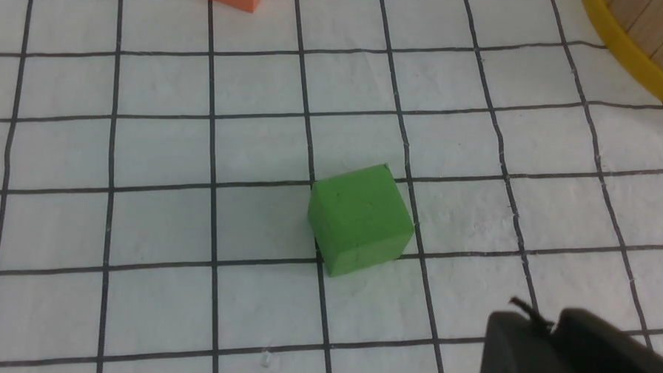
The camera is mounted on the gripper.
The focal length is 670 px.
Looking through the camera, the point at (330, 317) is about 30.3 centimetres away.
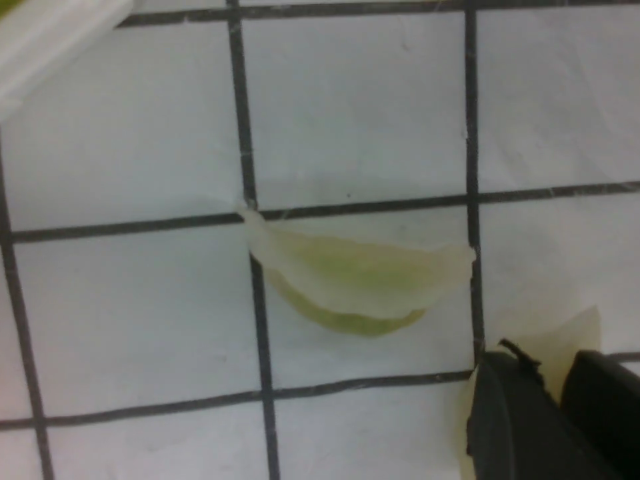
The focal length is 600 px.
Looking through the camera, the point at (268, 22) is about 12.7 centimetres away.
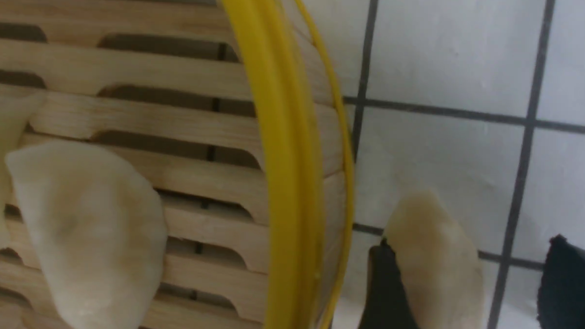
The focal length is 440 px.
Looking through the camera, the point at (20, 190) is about 12.6 centimetres away.
